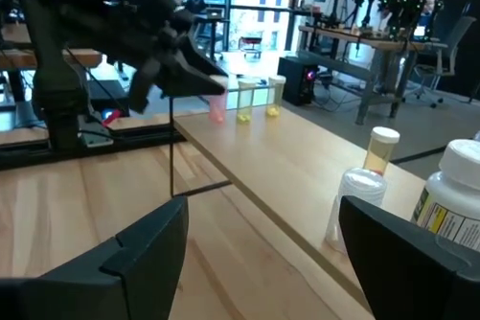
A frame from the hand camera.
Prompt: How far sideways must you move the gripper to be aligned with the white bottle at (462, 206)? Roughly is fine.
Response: 13 centimetres to the right

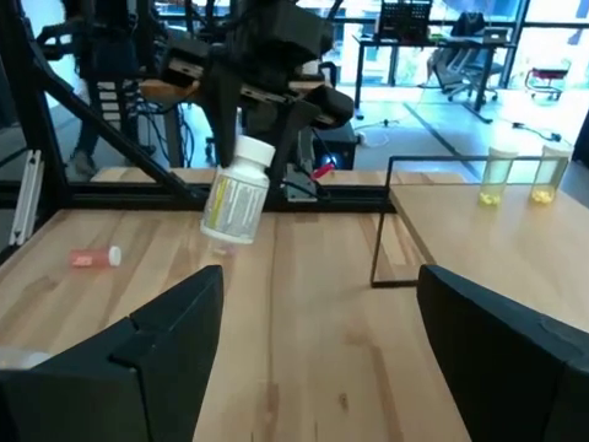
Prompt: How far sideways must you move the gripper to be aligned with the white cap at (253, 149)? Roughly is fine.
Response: 5 centimetres to the left

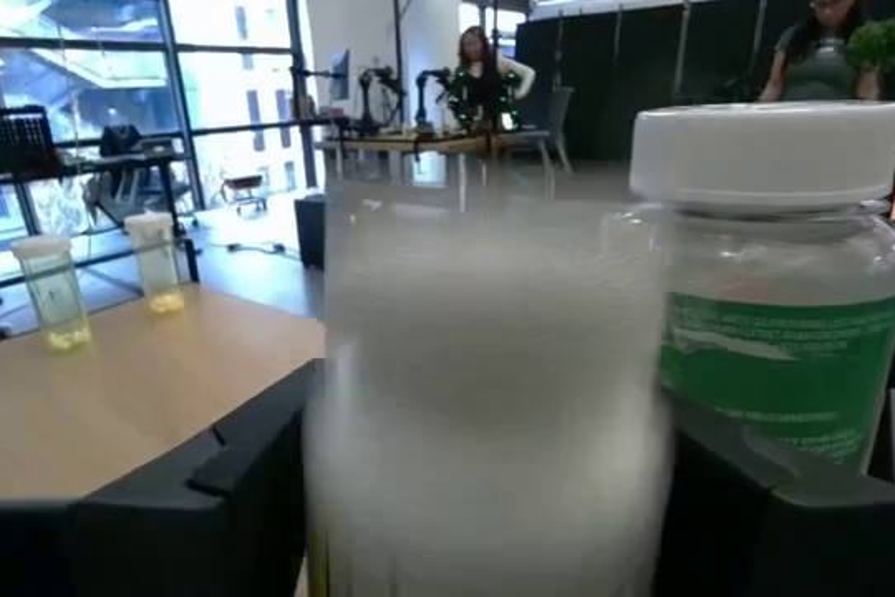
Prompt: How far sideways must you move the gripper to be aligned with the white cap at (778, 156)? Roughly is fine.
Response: 5 centimetres to the right

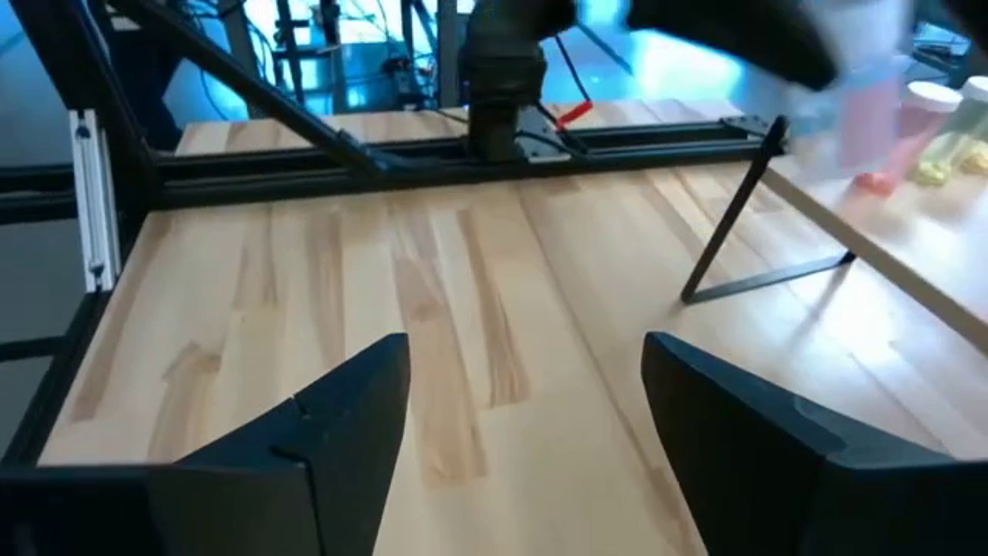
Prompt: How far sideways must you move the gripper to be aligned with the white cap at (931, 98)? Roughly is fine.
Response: 27 centimetres to the right

